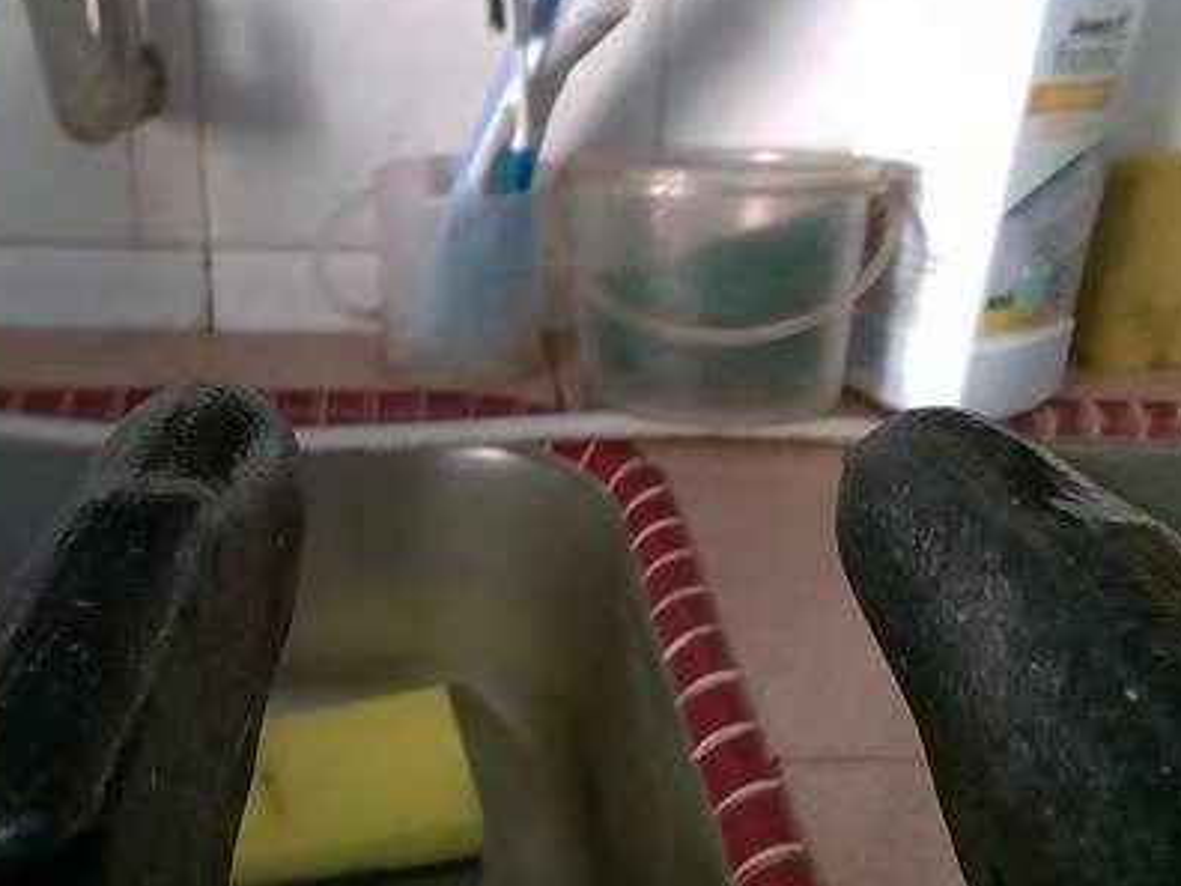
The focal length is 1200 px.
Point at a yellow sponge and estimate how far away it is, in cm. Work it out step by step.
Position in the image: (359, 786)
Endpoints: (336, 706), (363, 874)
Apparent size = √((363 − 336)² + (874 − 706)²) = 170 px
Real size ≈ 6.6 cm
Distance = focal length × real size ÷ apparent size = 1200 × 6.6 ÷ 170 = 46.6 cm
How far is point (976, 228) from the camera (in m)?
0.42
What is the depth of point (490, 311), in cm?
45.7
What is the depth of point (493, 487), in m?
0.44
